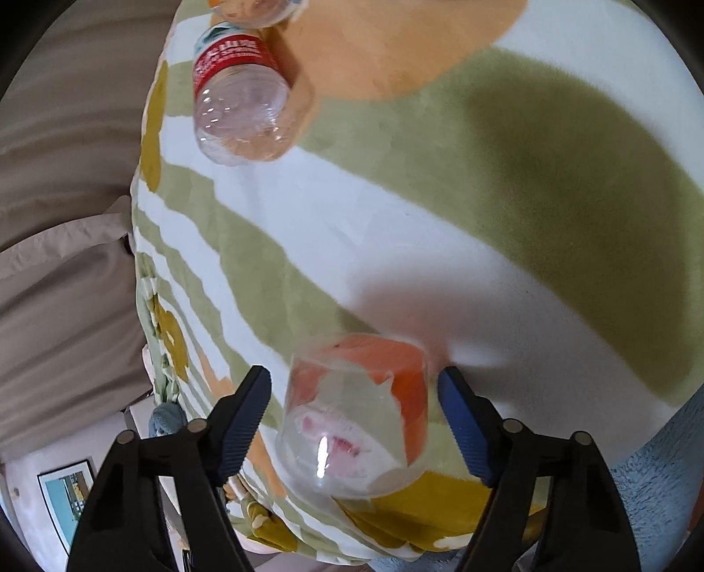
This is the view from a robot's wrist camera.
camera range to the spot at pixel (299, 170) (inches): 5.2
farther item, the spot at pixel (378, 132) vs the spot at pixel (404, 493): spot at pixel (404, 493)
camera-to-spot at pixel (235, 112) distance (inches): 4.5
